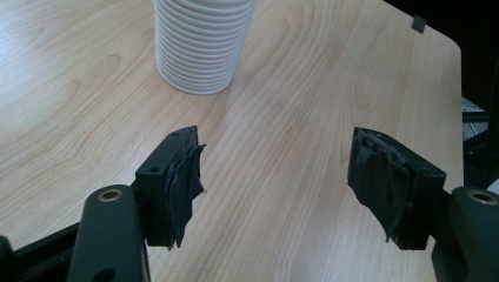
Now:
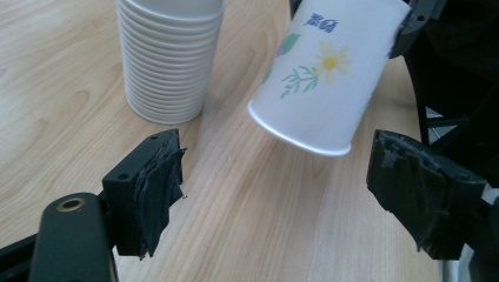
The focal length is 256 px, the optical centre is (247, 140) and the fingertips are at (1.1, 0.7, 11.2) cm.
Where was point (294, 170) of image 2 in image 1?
[322, 152]
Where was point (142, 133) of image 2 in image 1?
[171, 101]
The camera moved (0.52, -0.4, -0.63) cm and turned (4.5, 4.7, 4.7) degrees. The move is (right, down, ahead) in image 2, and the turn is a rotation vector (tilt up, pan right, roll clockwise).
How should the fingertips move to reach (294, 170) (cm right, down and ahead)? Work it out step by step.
In image 1: (322, 152)
Lens distortion: small
Corrected for the turn = (322, 152) rotated by (-4.5, -4.7, -4.7) degrees = (302, 167)
Shift in x = 302 - 294 = 8 px, too small to triangulate
Depth ≈ 23.8 cm
Right of the camera = (x - centre x) * depth / focal length = (294 - 247) * 23.8 / 256 = 4.4 cm
Down from the camera = (y - centre y) * depth / focal length = (170 - 140) * 23.8 / 256 = 2.8 cm
Offset = (right, down, depth) - fingertips = (4.4, 2.8, 23.8) - (1.1, 0.7, 11.2) = (3.3, 2.1, 12.6) cm
Between the fingers? no
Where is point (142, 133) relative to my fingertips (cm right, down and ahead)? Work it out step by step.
In image 1: (171, 101)
Lens distortion: small
Corrected for the turn = (171, 101) rotated by (-4.5, -4.7, -4.7) degrees = (146, 128)
Shift in y = 128 - 133 = -5 px, too small to triangulate
Depth ≈ 21.7 cm
Right of the camera = (x - centre x) * depth / focal length = (142 - 247) * 21.7 / 256 = -8.9 cm
Down from the camera = (y - centre y) * depth / focal length = (133 - 140) * 21.7 / 256 = -0.6 cm
Offset = (right, down, depth) - fingertips = (-8.9, -0.6, 21.7) - (1.1, 0.7, 11.2) = (-10.0, -1.3, 10.5) cm
Between the fingers? no
